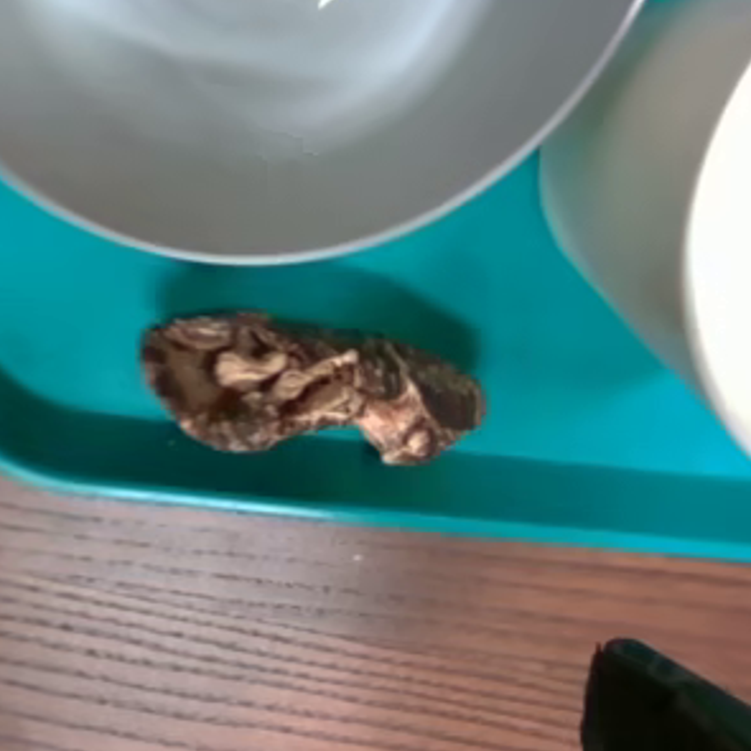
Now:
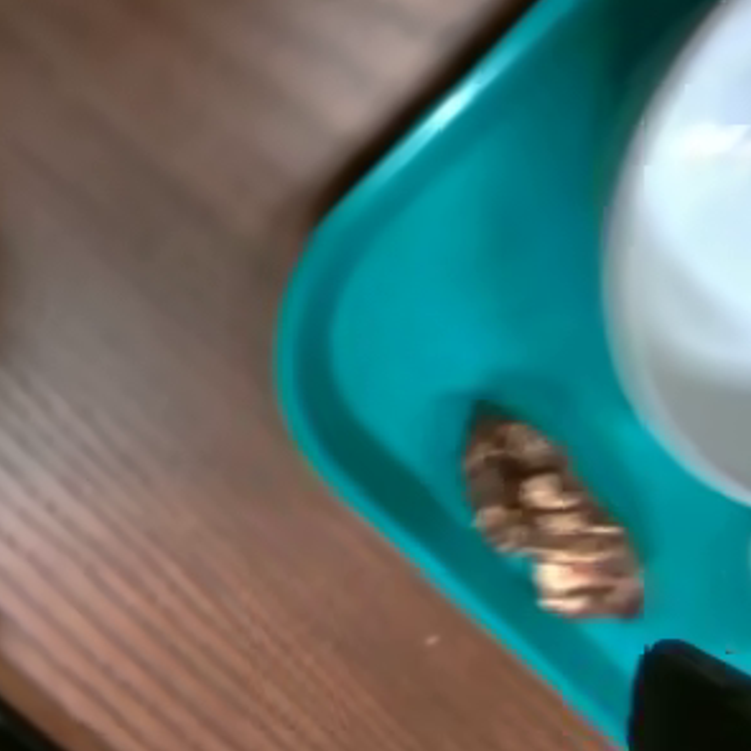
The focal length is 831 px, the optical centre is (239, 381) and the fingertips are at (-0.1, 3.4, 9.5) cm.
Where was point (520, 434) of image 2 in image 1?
[179, 329]
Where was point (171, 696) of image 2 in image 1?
[178, 747]
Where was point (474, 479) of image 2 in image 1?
[165, 403]
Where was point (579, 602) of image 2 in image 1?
[417, 439]
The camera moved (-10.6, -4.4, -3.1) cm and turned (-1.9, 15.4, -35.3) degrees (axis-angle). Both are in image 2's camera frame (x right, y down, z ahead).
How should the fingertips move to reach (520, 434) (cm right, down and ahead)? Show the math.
Match in image 1: (179, 329)
Lens distortion: small
With the camera's turn undone = (179, 329) rotated by (1.9, -15.4, 35.3) degrees = (12, 204)
Parallax in x = 12 − 520 = -508 px
Pixels from centre = 12 − 239 = -227 px
Depth = (focal length × move right − pixels from centre × move ahead) ÷ parallax = (831 × (-10.6) − (-227) × (-3.1)) ÷ (-508) = (-8808.6 − 703.7) ÷ (-508) = -9512.3 ÷ (-508) = 18.7 cm
Right of the camera = (x − centre x) × depth ÷ focal length = (520 − 239) × 18.7 ÷ 831 = 6.3 cm
Down from the camera = (y − centre y) × depth ÷ focal length = (434 − 381) × 18.7 ÷ 831 = 1.2 cm
Offset = (right, down, depth) − fingertips = (6.3, 1.2, 18.7) − (-0.1, 3.4, 9.5) = (6.4, -2.2, 9.2) cm
Would closing now pinch that exact spot? no
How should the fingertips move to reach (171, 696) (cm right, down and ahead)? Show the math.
Match in image 1: (178, 747)
Lens distortion: small
With the camera's turn undone = (178, 747) rotated by (1.9, -15.4, 35.3) degrees = (-255, 568)
Parallax in x = -255 − 171 = -426 px
Pixels from centre = -255 − 239 = -494 px
Depth = (focal length × move right − pixels from centre × move ahead) ÷ parallax = (831 × (-10.6) − (-494) × (-3.1)) ÷ (-426) = (-8808.6 − 1531.4) ÷ (-426) = -10340 ÷ (-426) = 24.3 cm
Right of the camera = (x − centre x) × depth ÷ focal length = (171 − 239) × 24.3 ÷ 831 = -2.0 cm
Down from the camera = (y − centre y) × depth ÷ focal length = (696 − 381) × 24.3 ÷ 831 = 9.2 cm
Offset = (right, down, depth) − fingertips = (-2.0, 9.2, 24.3) − (-0.1, 3.4, 9.5) = (-1.9, 5.8, 14.8) cm
Would closing now pinch that exact spot? no
